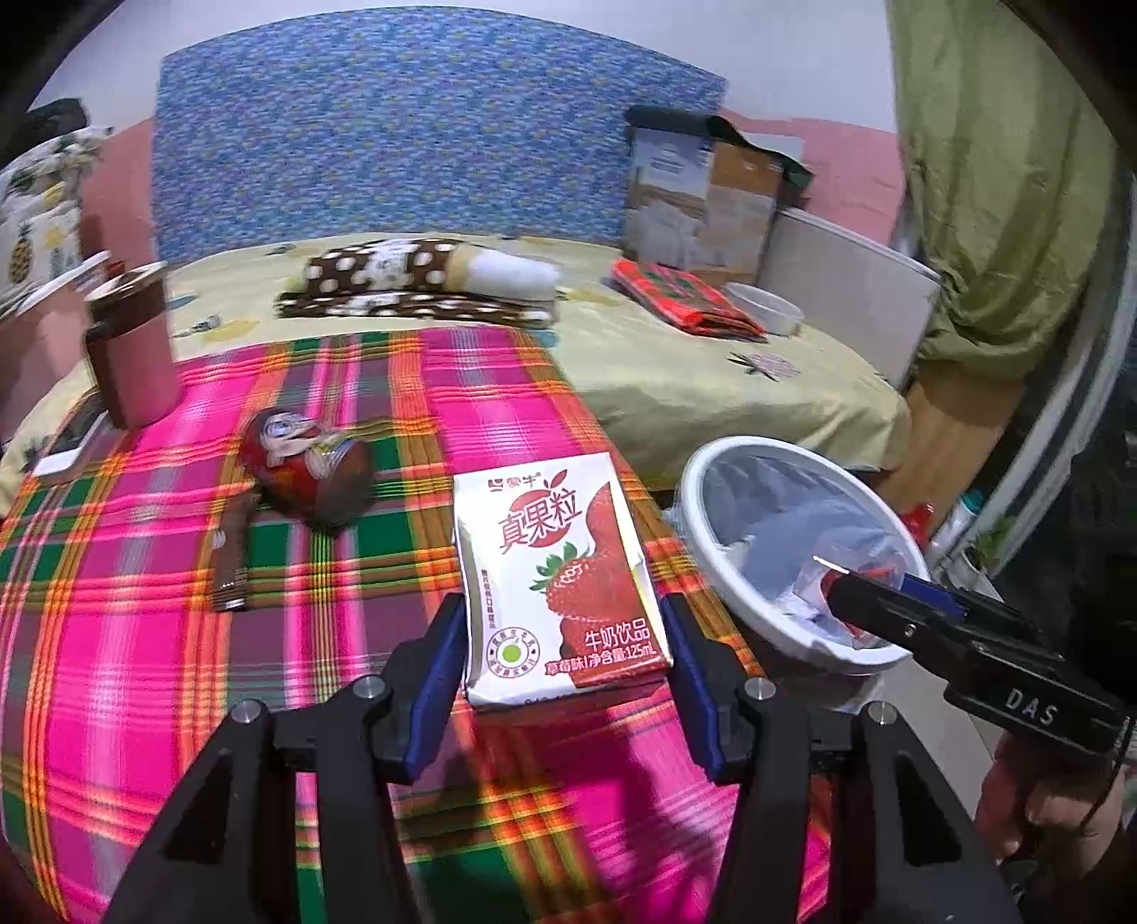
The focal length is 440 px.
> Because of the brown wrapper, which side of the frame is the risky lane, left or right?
Left
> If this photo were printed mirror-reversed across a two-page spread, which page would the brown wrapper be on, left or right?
Right
